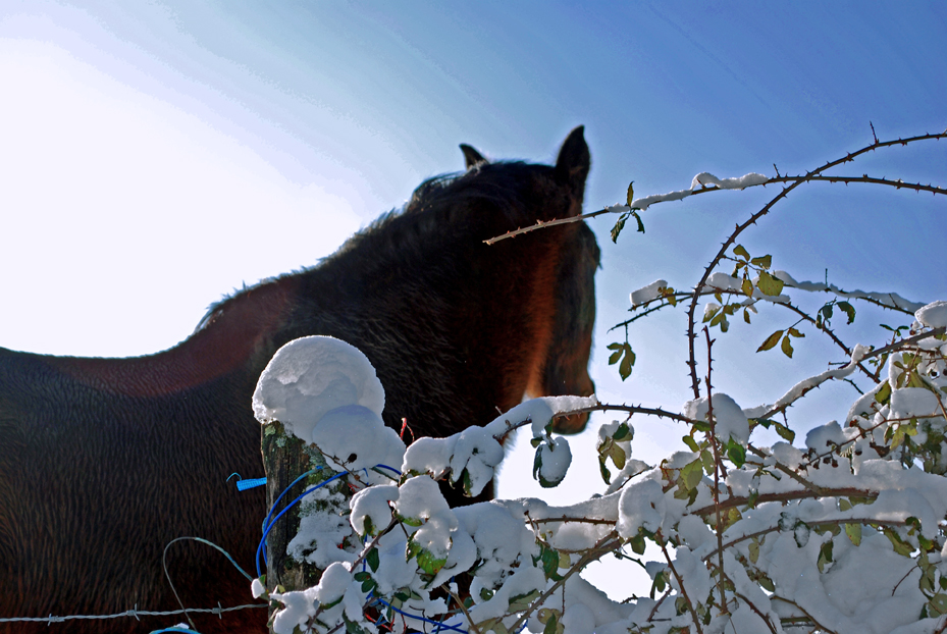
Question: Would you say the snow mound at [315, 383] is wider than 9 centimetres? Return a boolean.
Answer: true

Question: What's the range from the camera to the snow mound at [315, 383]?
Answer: In camera coordinates, the snow mound at [315, 383] has a depth of 102.4 centimetres.

